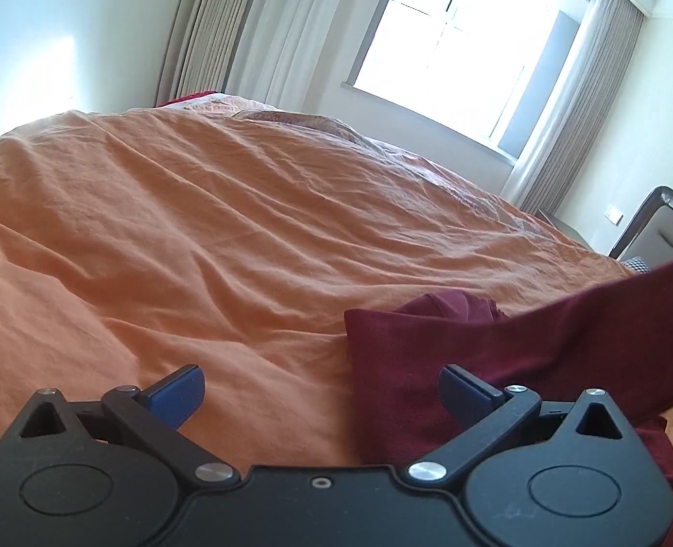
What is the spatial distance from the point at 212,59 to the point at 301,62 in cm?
64.7

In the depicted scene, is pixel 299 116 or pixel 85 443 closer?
pixel 85 443

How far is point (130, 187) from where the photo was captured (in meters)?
0.333

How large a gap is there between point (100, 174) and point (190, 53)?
2.460 meters

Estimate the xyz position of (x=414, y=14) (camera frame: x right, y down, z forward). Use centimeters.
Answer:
(70.4, -227.7, 256.1)

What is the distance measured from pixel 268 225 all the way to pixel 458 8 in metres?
3.333

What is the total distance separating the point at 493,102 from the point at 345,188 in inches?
125.65

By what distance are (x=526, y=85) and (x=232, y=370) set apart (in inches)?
138.05

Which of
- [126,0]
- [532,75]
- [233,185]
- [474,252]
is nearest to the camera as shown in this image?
[233,185]

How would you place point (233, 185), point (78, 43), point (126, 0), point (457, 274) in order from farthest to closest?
point (126, 0), point (78, 43), point (457, 274), point (233, 185)

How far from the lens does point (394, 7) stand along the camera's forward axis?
8.310 ft

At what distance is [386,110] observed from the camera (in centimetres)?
243.2

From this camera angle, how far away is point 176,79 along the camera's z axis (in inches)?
87.41

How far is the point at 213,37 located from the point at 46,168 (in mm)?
2452

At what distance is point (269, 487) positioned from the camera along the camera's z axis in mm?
55

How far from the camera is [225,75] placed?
2.292 m

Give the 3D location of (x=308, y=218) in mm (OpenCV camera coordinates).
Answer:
(-35, -69, 457)

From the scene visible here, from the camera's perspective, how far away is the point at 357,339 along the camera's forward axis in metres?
0.288

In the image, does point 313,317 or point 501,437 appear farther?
point 313,317

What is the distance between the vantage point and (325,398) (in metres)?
0.252

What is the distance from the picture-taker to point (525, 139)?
2795mm

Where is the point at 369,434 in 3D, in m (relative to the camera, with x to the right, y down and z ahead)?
(0.023, 0.108, 0.227)

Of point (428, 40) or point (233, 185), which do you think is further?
point (428, 40)
